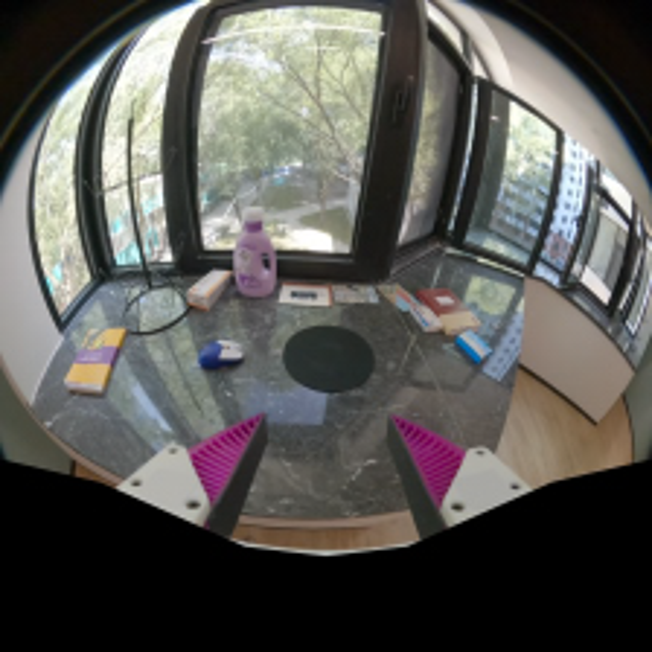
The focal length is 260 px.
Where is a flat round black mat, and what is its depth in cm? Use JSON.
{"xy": [330, 356], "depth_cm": 60.7}
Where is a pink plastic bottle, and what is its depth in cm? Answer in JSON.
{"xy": [254, 257], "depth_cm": 68.3}
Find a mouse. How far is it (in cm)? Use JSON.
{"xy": [222, 356], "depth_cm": 53.2}
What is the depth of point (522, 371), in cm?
175.4
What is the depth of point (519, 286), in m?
1.106
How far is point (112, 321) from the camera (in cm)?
60.7
